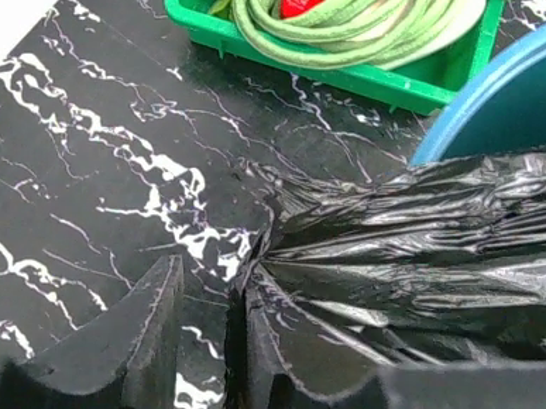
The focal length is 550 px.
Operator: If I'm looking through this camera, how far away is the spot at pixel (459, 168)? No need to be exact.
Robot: 18 centimetres
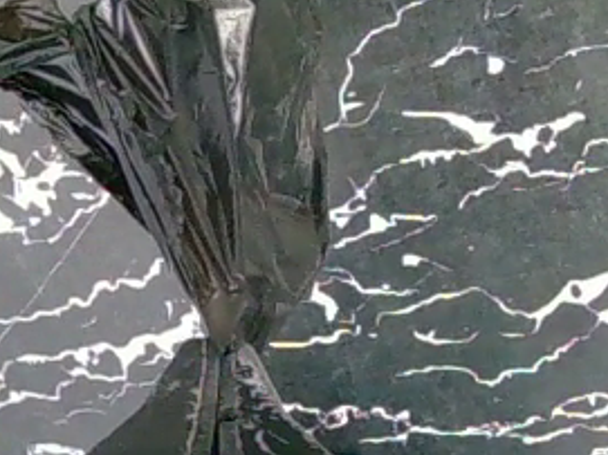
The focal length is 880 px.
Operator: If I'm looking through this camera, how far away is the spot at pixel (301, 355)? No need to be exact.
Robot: 42 centimetres
